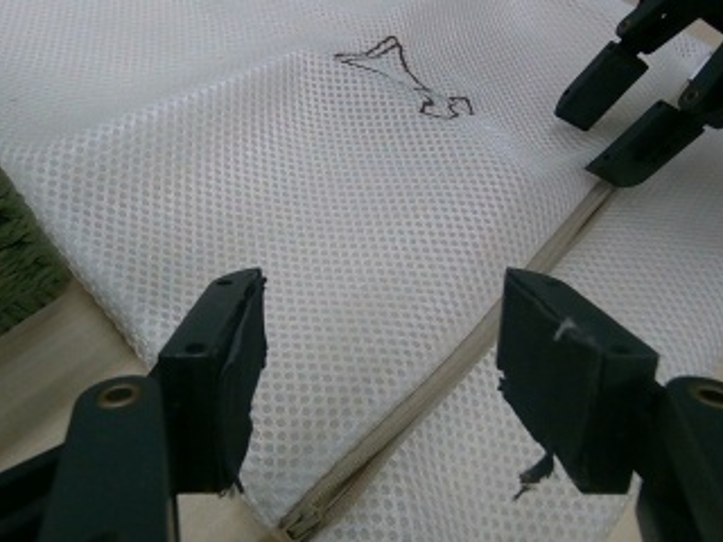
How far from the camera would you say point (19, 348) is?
155 mm

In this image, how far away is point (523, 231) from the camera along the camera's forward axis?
218 mm

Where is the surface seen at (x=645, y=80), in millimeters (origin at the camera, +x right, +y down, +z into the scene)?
(179, -121, 315)

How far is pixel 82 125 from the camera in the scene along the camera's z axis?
0.215 m

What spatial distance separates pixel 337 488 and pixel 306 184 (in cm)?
12.3

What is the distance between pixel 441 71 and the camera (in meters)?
0.286

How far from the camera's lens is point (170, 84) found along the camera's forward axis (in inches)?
9.44

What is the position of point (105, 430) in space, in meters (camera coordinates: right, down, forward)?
(-0.032, 0.020, 0.060)

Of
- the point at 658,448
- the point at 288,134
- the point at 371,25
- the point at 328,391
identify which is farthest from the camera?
the point at 371,25

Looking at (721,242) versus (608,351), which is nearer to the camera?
(608,351)

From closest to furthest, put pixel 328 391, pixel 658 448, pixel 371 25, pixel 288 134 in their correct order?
pixel 658 448
pixel 328 391
pixel 288 134
pixel 371 25

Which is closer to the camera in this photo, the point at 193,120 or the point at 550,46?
the point at 193,120

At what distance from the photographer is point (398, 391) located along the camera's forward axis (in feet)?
0.557

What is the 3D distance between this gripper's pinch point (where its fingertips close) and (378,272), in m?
0.080

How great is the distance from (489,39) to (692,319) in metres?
0.202

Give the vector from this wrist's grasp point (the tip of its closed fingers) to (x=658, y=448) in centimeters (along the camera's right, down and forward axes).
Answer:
(3.6, 1.7, -4.5)

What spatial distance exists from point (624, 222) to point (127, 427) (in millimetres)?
238

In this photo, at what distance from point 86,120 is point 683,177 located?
11.87 inches

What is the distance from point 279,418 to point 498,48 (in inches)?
10.38

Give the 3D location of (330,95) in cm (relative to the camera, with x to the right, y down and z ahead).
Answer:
(-1.5, -8.6, 23.9)

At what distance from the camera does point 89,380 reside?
0.154 meters

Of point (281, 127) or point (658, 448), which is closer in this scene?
point (658, 448)

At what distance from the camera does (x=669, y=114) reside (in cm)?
22.1

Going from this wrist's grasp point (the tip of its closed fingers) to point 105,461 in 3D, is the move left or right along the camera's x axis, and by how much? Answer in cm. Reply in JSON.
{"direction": "left", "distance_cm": 3.5}

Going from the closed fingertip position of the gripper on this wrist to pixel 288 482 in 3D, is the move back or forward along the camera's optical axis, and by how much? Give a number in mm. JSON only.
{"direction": "forward", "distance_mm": 35}

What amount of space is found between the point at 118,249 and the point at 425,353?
0.121 meters

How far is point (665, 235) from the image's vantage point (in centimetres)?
23.8
